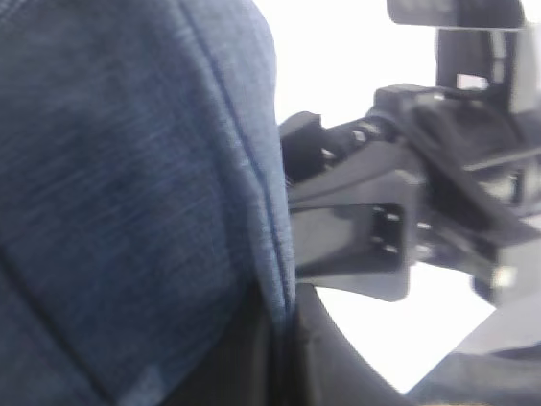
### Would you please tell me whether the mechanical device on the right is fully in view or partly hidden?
Partly hidden

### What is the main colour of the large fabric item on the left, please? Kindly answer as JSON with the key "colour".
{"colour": "blue"}

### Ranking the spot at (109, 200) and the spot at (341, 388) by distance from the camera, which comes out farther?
the spot at (109, 200)

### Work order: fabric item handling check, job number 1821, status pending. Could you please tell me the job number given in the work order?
The job number is 1821.

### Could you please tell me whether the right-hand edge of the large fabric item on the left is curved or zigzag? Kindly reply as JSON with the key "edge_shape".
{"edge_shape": "curved"}

